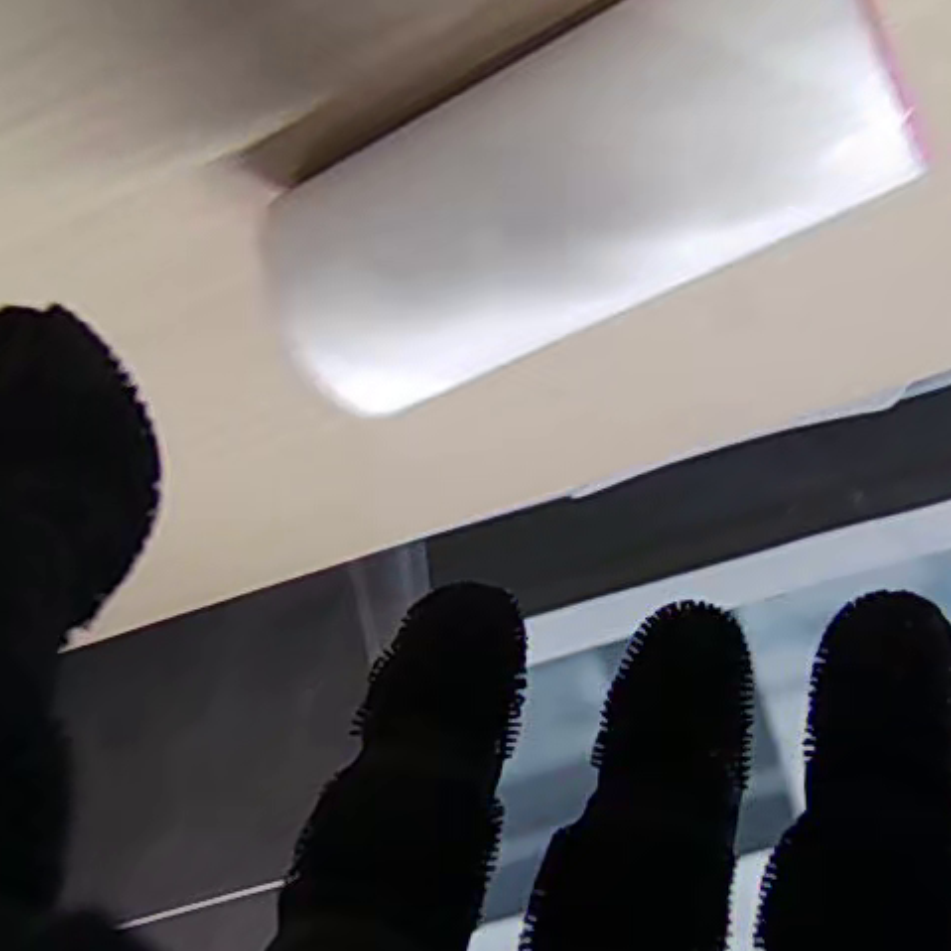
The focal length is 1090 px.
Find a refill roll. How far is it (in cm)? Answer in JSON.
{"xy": [596, 169], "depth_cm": 16.1}
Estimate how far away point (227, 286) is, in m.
0.225
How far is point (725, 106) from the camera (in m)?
0.154
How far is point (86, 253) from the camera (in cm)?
19.9
